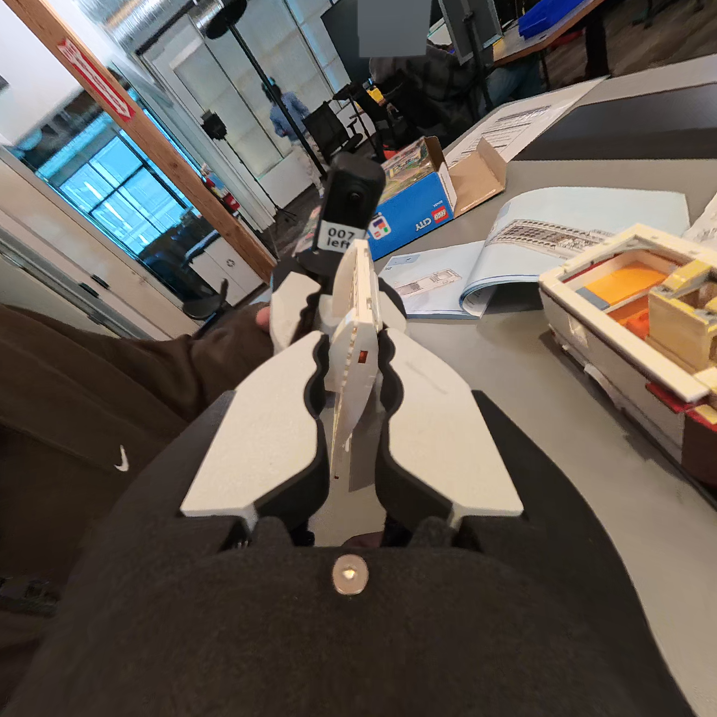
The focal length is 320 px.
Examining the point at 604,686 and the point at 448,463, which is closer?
the point at 604,686

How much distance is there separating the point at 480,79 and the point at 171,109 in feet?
16.028

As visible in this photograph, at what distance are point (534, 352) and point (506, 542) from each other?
233 millimetres

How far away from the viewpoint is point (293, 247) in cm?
455.7

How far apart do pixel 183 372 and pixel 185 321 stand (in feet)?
13.118

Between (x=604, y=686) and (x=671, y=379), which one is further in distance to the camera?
(x=671, y=379)

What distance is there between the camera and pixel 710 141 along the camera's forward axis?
29.8 centimetres

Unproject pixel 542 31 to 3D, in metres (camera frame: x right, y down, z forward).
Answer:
(1.027, -1.830, 1.762)

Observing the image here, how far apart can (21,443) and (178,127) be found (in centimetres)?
592.9

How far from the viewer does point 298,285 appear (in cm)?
23.8

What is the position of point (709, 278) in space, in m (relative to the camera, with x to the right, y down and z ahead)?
(0.176, -0.040, 0.159)

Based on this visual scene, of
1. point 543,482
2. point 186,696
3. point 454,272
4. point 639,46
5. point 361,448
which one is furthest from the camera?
point 639,46

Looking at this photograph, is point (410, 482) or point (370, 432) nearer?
point (410, 482)

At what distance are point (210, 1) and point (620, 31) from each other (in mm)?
5060

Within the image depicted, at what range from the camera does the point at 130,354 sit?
1.134 feet

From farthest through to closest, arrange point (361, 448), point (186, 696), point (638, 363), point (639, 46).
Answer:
point (639, 46) > point (361, 448) > point (638, 363) > point (186, 696)

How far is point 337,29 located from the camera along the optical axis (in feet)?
14.009

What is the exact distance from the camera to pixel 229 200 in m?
2.706

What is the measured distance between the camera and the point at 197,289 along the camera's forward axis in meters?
4.293

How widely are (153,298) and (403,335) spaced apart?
424.2 cm

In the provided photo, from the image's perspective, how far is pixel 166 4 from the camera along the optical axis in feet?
11.742

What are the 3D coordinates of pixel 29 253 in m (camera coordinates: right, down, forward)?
(-2.521, -0.802, 2.408)

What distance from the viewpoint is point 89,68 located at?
80.67 inches
